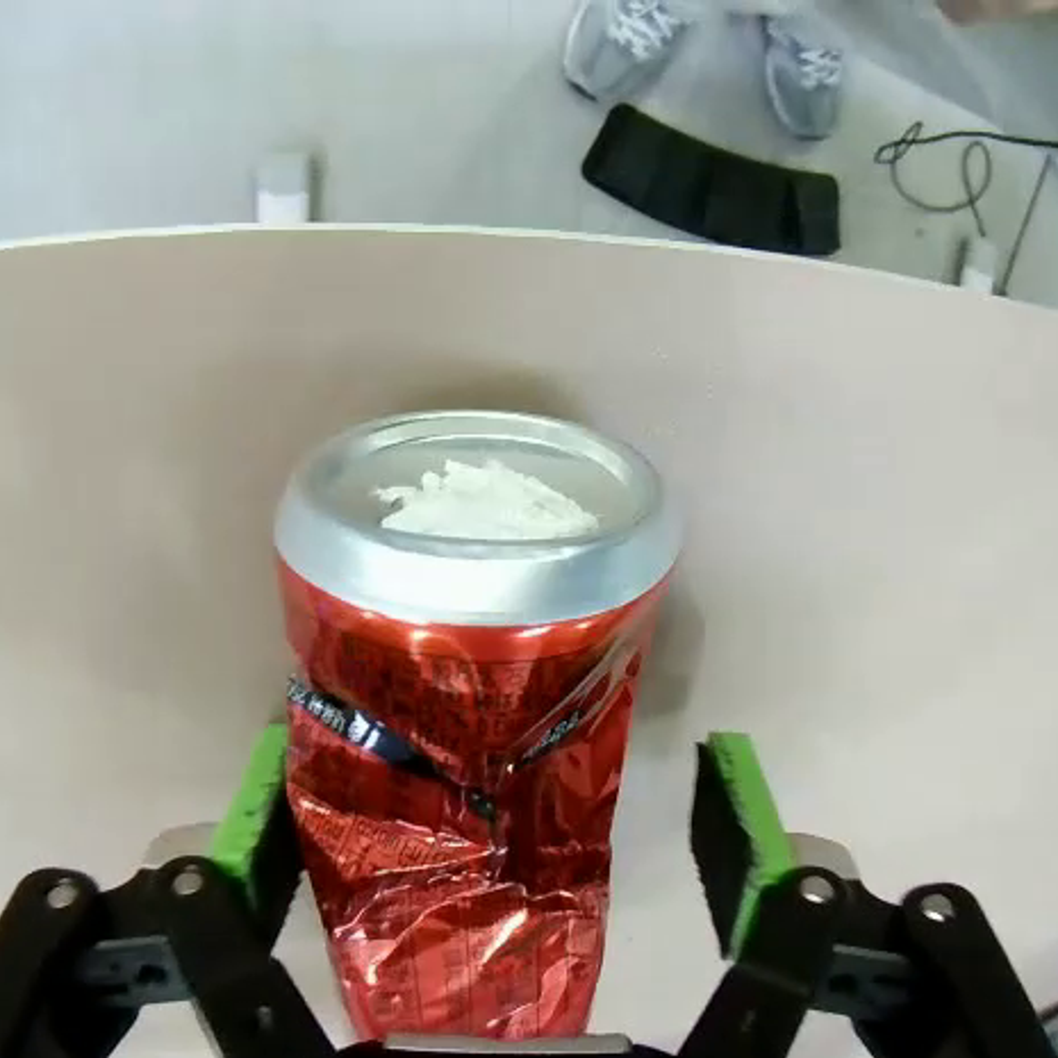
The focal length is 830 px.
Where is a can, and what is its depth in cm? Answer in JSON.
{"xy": [463, 683], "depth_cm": 9.5}
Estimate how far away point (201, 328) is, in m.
0.118
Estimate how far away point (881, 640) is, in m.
0.159
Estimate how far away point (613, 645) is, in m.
0.099
